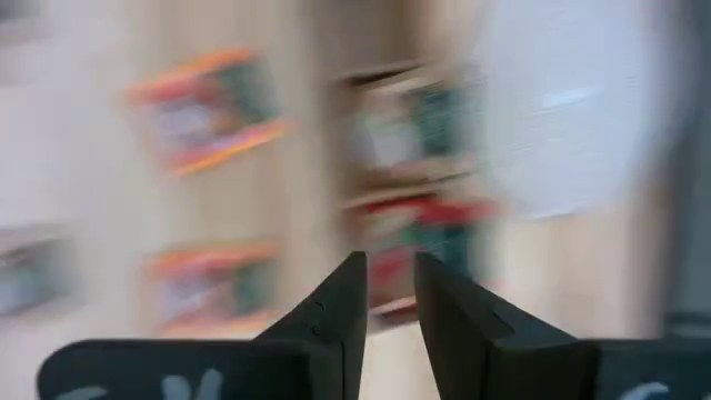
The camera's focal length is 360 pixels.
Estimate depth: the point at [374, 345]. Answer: 29.9 cm
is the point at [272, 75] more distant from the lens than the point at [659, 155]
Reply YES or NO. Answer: NO
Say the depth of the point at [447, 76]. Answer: 26.3 cm
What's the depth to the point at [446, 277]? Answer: 8.6 cm
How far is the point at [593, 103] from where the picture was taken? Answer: 28.7 cm
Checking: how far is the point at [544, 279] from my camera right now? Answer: 31.9 cm
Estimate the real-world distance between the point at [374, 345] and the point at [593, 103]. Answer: 26.5 cm
